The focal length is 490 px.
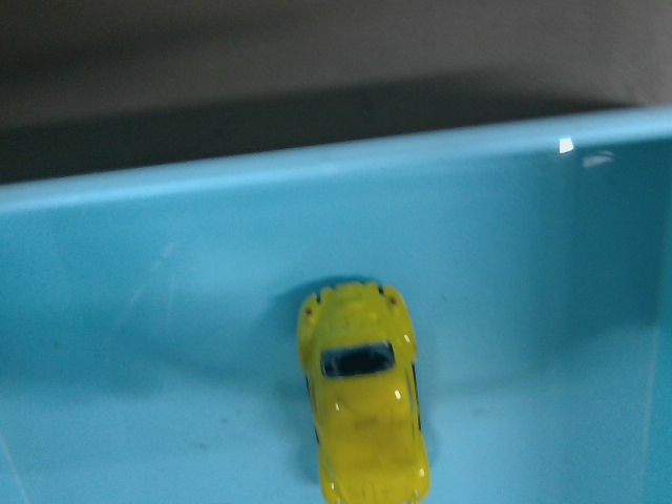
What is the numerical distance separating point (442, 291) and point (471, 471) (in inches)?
3.82

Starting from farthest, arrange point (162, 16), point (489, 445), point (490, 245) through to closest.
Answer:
point (489, 445) → point (490, 245) → point (162, 16)

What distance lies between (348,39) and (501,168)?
0.256 ft

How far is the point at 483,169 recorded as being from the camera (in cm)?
19.4

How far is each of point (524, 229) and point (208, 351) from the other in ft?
0.48

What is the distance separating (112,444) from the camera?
0.23 metres

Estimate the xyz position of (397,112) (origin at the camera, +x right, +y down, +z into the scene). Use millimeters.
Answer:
(23, -54, 189)

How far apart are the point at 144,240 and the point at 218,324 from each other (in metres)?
0.05

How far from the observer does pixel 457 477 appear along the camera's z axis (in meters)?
0.24

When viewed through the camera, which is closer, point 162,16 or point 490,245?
point 162,16

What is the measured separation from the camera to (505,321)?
0.704 feet

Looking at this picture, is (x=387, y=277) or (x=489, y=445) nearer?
(x=387, y=277)

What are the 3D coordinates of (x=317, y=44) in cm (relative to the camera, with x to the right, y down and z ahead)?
(-0.7, -7.7, 18.1)

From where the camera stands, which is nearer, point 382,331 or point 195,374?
point 382,331

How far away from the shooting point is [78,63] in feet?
0.60

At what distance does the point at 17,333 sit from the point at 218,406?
0.09 meters

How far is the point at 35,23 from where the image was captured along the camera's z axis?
6.97 inches

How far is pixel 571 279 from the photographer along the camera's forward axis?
209 mm

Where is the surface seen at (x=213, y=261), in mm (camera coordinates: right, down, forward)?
(-52, 5, 204)

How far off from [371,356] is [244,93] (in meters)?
0.11

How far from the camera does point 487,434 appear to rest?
9.09 inches

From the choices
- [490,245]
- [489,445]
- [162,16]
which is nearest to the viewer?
[162,16]

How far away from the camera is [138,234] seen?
20.0 centimetres
